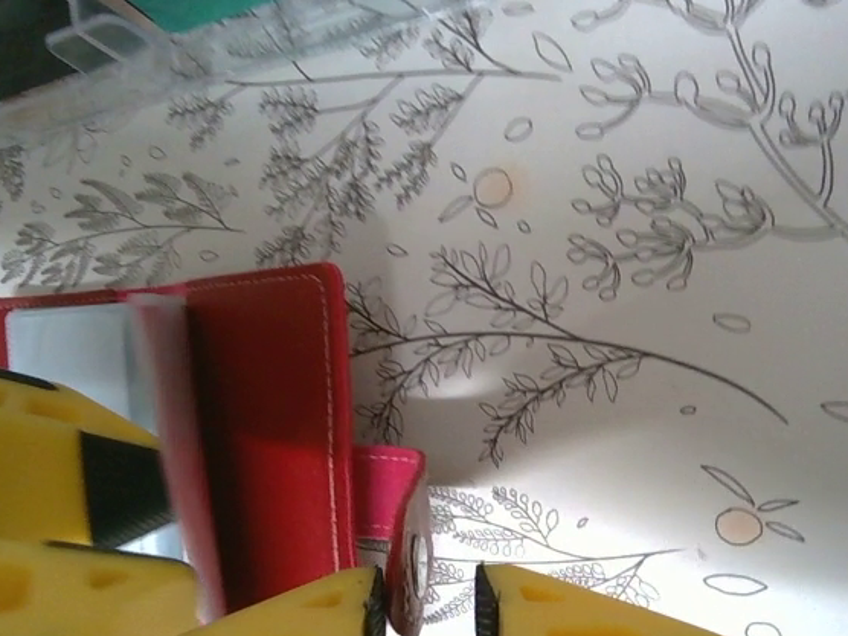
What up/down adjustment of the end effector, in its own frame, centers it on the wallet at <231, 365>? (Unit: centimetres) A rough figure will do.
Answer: Nudge it 1 cm up.
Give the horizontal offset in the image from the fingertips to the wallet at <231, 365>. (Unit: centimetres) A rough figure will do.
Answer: Roughly 5 cm left for the wallet at <231, 365>.
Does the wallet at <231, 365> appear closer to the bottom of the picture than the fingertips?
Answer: No.
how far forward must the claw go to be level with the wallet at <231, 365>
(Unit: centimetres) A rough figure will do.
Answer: I'd say 6 cm.
